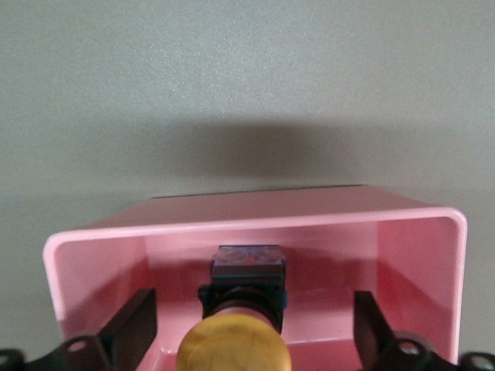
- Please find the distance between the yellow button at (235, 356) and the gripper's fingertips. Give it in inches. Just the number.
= 2.1
